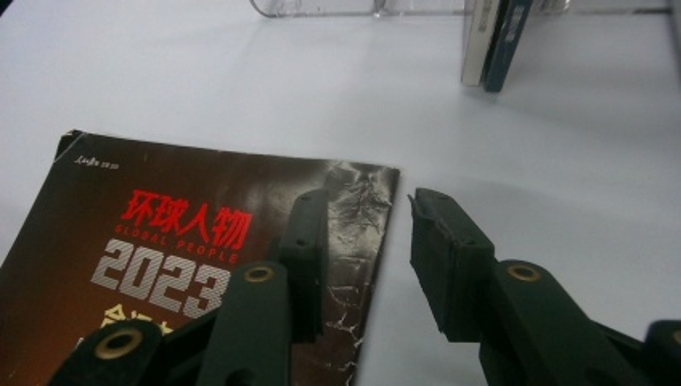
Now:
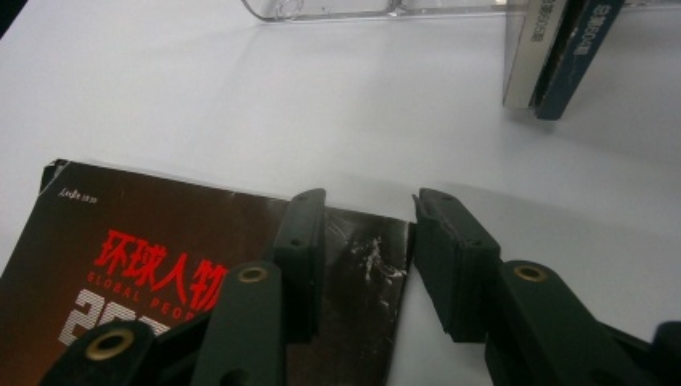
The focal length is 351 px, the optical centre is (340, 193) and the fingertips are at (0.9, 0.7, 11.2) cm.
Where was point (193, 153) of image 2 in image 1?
[206, 125]
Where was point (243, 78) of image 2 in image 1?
[249, 63]
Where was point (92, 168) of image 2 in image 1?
[109, 138]
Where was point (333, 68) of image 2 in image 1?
[327, 56]
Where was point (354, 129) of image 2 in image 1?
[345, 104]
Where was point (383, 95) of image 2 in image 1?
[368, 77]
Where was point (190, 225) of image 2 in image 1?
[209, 182]
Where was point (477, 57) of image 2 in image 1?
[443, 49]
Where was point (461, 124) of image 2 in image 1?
[430, 98]
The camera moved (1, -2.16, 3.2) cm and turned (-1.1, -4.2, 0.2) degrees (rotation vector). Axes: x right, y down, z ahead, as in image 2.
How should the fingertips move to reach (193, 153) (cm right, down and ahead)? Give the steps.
Same point in image 1: (206, 125)
Lens distortion: small
With the camera's turn undone = (206, 125) rotated by (1.1, 4.2, -0.2) degrees = (234, 120)
Disparity in x = 234 - 193 = 41 px
Pixels from centre = 234 - 340 = -106 px
Depth = (focal length × move right - pixels from centre × move ahead) / disparity = (351 × 1 - (-106) × 3.2) / 41 = (351 - (-339.2)) / 41 = 690.2 / 41 = 16.8 cm
Right of the camera = (x - centre x) × depth / focal length = (193 - 340) × 16.8 / 351 = -7.0 cm
Down from the camera = (y - centre y) × depth / focal length = (153 - 193) × 16.8 / 351 = -1.9 cm
Offset = (right, down, depth) - fingertips = (-7.0, -1.9, 16.8) - (0.9, 0.7, 11.2) = (-7.9, -2.6, 5.6) cm
Would the fingertips close on that exact spot? no
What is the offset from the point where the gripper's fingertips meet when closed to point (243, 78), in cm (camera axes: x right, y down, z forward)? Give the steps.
Same point in image 1: (249, 63)
Lens distortion: small
With the camera's turn undone = (249, 63) rotated by (1.1, 4.2, -0.2) degrees = (275, 58)
Disparity in x = 275 - 243 = 32 px
Pixels from centre = 275 - 340 = -65 px
Depth = (focal length × move right - pixels from centre × move ahead) / disparity = (351 × 1 - (-65) × 3.2) / 32 = (351 - (-208)) / 32 = 559 / 32 = 17.5 cm
Right of the camera = (x - centre x) × depth / focal length = (243 - 340) × 17.5 / 351 = -4.8 cm
Down from the camera = (y - centre y) × depth / focal length = (78 - 193) × 17.5 / 351 = -5.7 cm
Offset = (right, down, depth) - fingertips = (-4.8, -5.7, 17.5) - (0.9, 0.7, 11.2) = (-5.7, -6.4, 6.3) cm
Would the fingertips close on that exact spot? no
